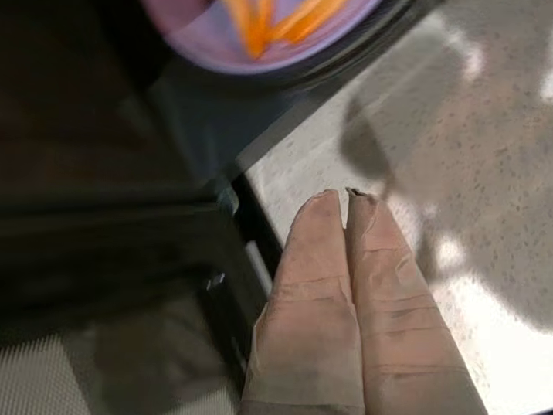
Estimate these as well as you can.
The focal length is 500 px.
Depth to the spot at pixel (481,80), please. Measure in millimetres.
301
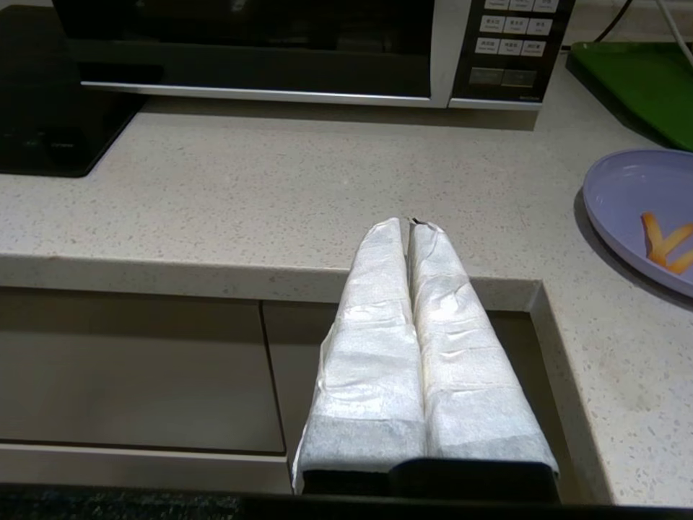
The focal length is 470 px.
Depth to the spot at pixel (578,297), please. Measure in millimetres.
333
